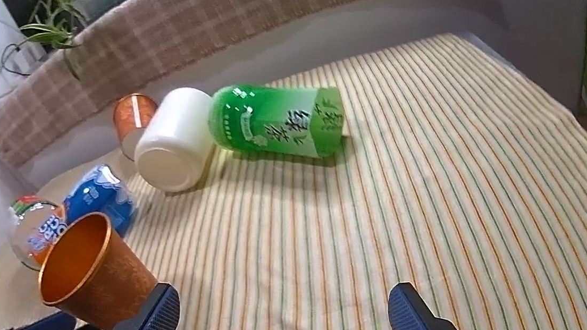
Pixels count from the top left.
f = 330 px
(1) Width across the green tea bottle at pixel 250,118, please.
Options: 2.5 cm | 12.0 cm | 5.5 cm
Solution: 5.5 cm
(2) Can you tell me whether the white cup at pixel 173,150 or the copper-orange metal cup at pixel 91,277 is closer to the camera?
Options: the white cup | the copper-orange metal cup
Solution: the copper-orange metal cup
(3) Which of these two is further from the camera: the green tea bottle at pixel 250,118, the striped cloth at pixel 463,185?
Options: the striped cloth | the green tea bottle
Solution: the green tea bottle
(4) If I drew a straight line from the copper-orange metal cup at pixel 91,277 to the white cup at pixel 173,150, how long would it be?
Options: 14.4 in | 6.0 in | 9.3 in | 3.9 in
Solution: 6.0 in
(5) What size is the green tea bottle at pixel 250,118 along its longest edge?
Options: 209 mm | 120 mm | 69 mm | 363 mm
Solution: 120 mm
